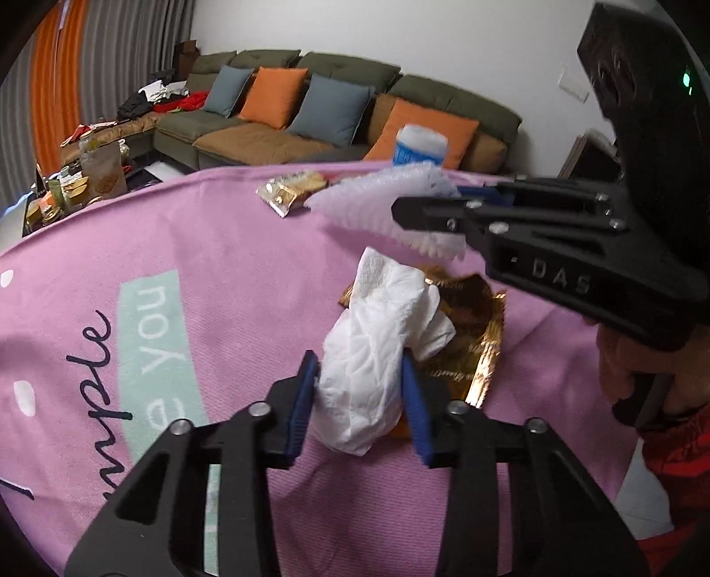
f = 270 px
- Is the crumpled tissue located at (382, 346) or the pink tablecloth located at (222, 266) the nearer one? Use a full sentence.
- Checking the crumpled tissue located at (382, 346) against the pink tablecloth located at (222, 266), the one with less depth is the crumpled tissue.
- So how far away from us is the point at (226, 280) in this picture? Use a full sentence.
- The photo places the point at (226, 280) at a depth of 0.147 metres.
- What's the depth to the point at (554, 336)? Use a full sentence.
- The point at (554, 336) lies at roughly 0.177 metres from the camera.
